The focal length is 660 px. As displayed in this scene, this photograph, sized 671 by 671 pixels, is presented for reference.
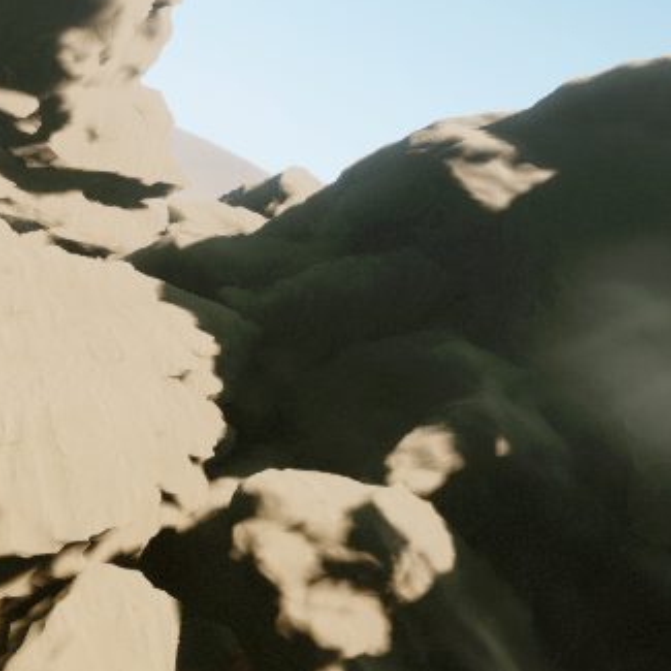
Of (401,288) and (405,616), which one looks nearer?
(405,616)

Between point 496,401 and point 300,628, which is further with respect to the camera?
point 496,401

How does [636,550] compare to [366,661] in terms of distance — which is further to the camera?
[636,550]

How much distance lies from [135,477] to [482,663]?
1602 centimetres

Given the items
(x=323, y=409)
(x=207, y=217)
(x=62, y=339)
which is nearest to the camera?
(x=62, y=339)

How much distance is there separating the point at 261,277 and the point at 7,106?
46.8 m

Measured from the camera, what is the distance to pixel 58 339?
33026 mm

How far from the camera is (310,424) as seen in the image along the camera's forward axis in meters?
38.1

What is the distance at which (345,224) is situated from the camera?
5103 cm

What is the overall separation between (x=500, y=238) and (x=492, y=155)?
6.52m

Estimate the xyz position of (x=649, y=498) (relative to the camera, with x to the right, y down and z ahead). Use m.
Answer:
(16.00, 8.42, 36.53)

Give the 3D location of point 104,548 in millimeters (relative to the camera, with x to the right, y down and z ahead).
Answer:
(-9429, 8574, 25961)

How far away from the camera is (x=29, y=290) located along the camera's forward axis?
114ft

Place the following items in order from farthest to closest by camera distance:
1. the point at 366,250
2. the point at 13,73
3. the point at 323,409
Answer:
the point at 13,73
the point at 366,250
the point at 323,409

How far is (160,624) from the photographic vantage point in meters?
23.8

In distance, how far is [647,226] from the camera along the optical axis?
4506 centimetres

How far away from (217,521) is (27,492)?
331 inches

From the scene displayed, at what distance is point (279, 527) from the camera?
1053 inches

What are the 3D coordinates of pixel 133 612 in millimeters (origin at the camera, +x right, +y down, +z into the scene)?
(-7430, 10019, 23481)

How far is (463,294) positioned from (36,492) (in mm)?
30579

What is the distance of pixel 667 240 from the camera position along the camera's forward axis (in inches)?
1751

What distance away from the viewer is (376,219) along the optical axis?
4804 cm

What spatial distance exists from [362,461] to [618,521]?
1360cm
